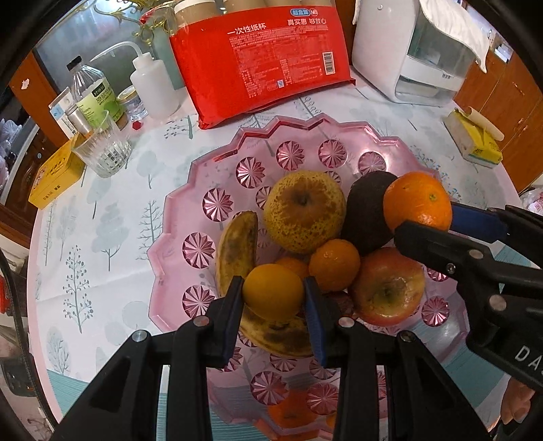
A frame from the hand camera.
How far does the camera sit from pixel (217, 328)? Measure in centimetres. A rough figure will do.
~8 cm.
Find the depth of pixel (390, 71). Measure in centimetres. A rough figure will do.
~24 cm.
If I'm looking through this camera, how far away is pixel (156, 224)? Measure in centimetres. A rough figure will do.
~22 cm.
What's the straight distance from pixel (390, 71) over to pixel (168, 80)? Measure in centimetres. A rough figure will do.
~38 cm.
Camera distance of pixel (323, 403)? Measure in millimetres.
~110 mm.
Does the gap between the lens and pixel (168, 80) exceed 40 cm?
Nope.
